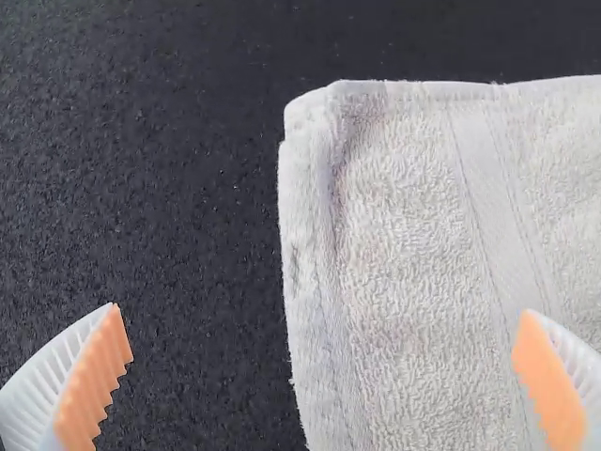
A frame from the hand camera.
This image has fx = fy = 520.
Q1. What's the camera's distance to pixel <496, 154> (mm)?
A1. 180 mm

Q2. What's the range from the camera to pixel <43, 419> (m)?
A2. 0.081 m

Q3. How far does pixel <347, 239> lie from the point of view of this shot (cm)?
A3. 17.0 cm

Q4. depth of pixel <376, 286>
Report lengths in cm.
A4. 16.4 cm

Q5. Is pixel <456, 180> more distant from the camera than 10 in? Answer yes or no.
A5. no

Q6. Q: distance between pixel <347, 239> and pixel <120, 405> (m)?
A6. 0.096 m

